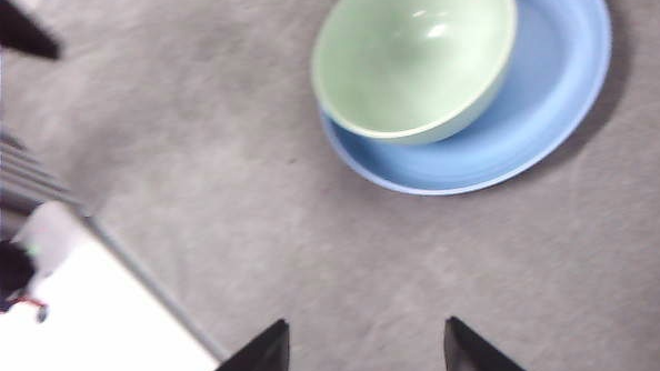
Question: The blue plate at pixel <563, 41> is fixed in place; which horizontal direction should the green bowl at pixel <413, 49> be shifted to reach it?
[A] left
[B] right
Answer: [B]

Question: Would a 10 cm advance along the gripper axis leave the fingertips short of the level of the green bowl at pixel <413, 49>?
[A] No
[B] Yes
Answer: [B]

